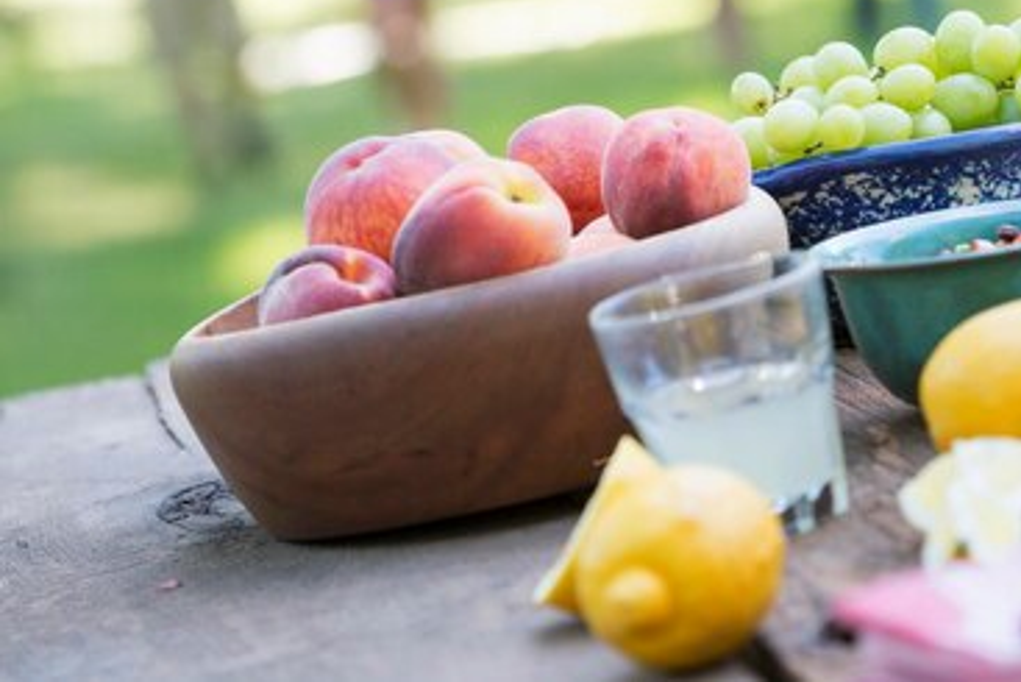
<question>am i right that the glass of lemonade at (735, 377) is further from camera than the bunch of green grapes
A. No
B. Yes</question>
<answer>A.</answer>
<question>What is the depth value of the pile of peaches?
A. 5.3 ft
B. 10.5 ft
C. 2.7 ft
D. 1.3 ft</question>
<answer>A.</answer>
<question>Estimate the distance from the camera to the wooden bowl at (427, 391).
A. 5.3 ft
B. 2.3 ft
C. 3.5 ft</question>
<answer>A.</answer>
